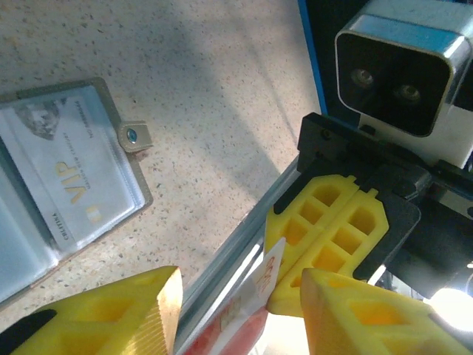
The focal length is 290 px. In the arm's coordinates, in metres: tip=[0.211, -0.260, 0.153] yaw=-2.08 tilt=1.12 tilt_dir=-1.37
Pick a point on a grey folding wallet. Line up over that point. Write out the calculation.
Grey folding wallet: pixel (145, 196)
Where the gripper would land: (46, 255)
Gap right in the image ≈ 0.069 m
Gap up in the image ≈ 0.041 m
Image right, in the arm's axes = (cos(yaw), sin(yaw)) = (cos(-2.08), sin(-2.08)) = (-0.487, -0.873)
Image up, in the arm's axes = (-sin(yaw), cos(yaw)) = (0.873, -0.487)
Move = gap right × image right + gap up × image up = 0.069 × (-0.487, -0.873) + 0.041 × (0.873, -0.487) = (0.002, -0.080) m
New position = tip + move = (0.211, -0.260) + (0.002, -0.080) = (0.213, -0.340) m
Distance to move = √(0.002² + (-0.080)²) = 0.080 m
Lined up already (within 0.02 m)? 0.080 ≥ 0.02, so no
